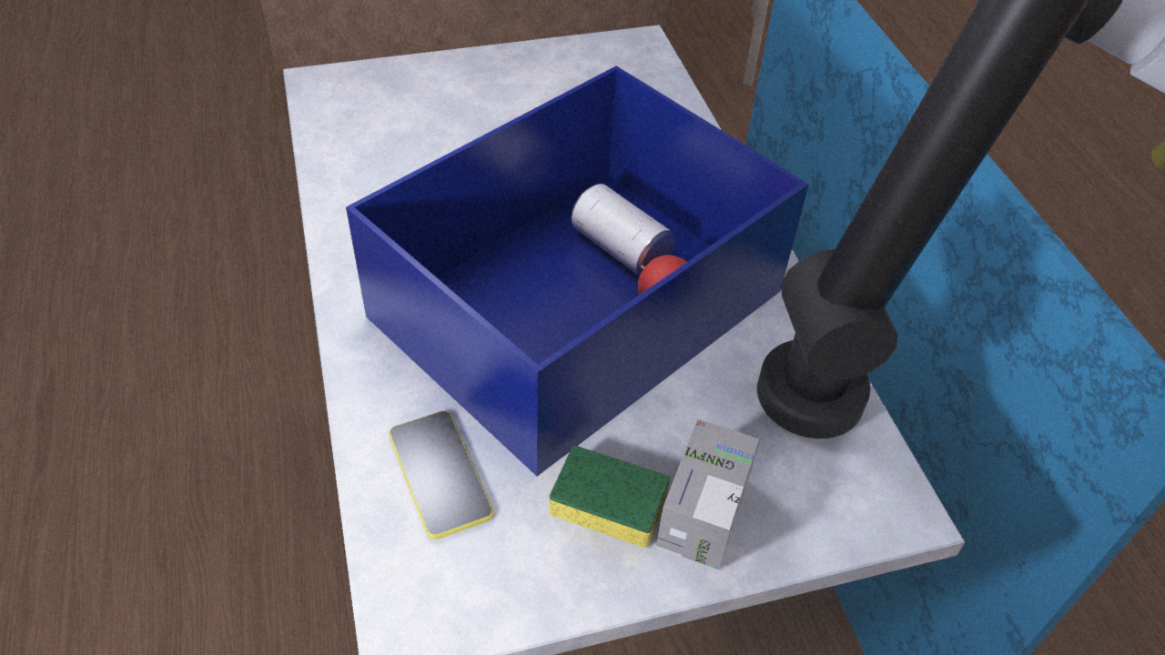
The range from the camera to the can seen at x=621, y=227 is 119.7 centimeters.
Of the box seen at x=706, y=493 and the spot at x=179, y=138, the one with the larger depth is the spot at x=179, y=138.
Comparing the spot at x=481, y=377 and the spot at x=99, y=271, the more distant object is the spot at x=99, y=271.
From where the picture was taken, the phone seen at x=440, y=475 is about 101.8 centimeters away.
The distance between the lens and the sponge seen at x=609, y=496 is 97.8 centimeters.
